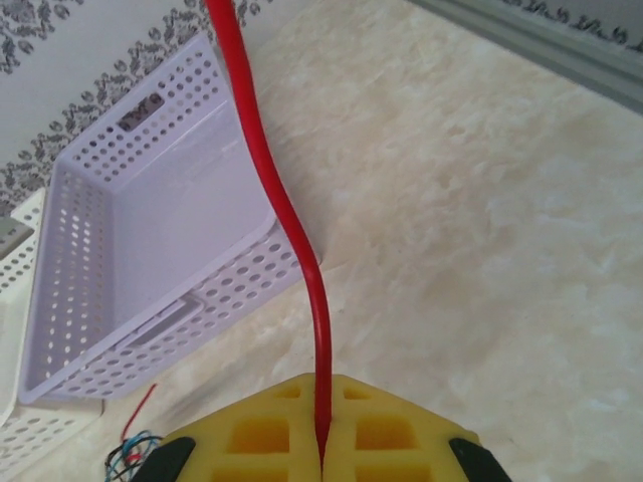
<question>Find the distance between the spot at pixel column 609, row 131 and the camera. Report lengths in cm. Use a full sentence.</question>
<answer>The camera sees the spot at pixel column 609, row 131 at a depth of 25.6 cm.</answer>
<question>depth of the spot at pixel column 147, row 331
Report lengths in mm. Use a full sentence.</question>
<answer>The spot at pixel column 147, row 331 has a depth from the camera of 291 mm.</answer>
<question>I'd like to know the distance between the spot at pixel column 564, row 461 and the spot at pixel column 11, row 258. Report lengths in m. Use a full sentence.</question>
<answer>The straight-line distance between the spot at pixel column 564, row 461 and the spot at pixel column 11, row 258 is 0.626 m.</answer>
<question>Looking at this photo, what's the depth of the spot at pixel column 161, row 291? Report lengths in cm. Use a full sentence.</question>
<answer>From where the picture was taken, the spot at pixel column 161, row 291 is about 40.1 cm away.</answer>
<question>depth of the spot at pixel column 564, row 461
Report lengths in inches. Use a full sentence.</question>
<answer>The distance between the lens and the spot at pixel column 564, row 461 is 7.6 in.</answer>
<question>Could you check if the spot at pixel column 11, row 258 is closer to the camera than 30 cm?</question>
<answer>no</answer>
